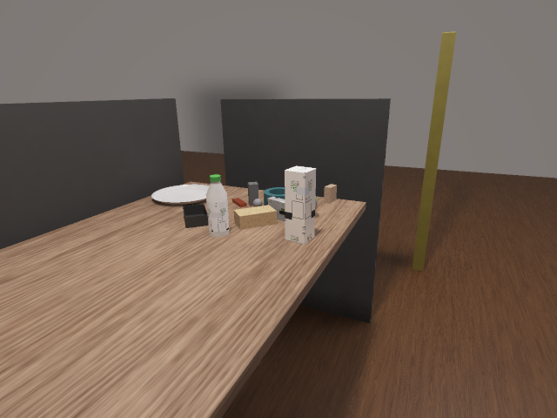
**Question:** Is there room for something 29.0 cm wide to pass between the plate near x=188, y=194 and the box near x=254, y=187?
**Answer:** no

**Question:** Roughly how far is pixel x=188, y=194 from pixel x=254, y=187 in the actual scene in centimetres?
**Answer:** 31.3 cm

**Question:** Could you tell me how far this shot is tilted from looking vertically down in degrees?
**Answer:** 71°

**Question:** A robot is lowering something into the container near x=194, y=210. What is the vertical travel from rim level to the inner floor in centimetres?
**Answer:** 3.3 cm

